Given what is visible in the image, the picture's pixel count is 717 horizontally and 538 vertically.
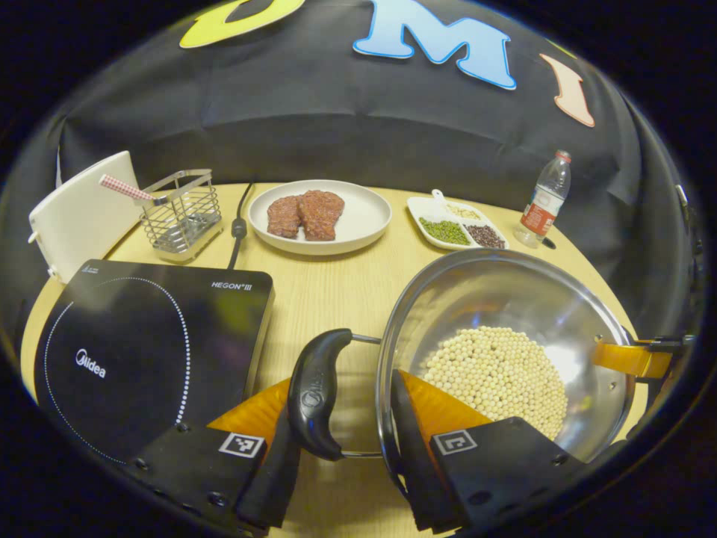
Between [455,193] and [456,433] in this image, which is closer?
[456,433]

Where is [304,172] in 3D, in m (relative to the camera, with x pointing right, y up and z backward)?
(-0.112, 0.232, -0.457)

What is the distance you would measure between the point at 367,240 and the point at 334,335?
0.180 meters

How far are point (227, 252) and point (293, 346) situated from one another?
7.14 inches

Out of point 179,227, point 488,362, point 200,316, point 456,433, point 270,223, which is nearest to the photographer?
point 456,433

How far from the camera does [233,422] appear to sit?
7.1cm

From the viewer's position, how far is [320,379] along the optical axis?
9.9 centimetres

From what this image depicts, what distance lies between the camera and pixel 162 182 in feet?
0.749

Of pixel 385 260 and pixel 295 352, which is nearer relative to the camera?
pixel 295 352

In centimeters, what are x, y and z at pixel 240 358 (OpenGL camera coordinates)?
(-7.4, -6.4, -12.9)

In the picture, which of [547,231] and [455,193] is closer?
[547,231]

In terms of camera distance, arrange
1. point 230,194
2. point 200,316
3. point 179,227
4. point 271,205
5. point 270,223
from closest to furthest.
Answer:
point 200,316, point 179,227, point 270,223, point 271,205, point 230,194

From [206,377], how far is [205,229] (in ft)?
0.831

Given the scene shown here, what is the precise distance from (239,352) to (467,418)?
0.137 m

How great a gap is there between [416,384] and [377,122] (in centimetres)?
47.7

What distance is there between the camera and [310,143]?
0.410m

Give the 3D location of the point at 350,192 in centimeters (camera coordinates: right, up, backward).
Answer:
(-1.3, 15.7, -41.2)

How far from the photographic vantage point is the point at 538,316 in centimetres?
20.8

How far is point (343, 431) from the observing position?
0.471ft

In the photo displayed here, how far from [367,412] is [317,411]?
98mm

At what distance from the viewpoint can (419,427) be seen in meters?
0.076

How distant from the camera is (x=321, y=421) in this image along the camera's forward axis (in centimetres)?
8.3

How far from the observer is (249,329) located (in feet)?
0.479
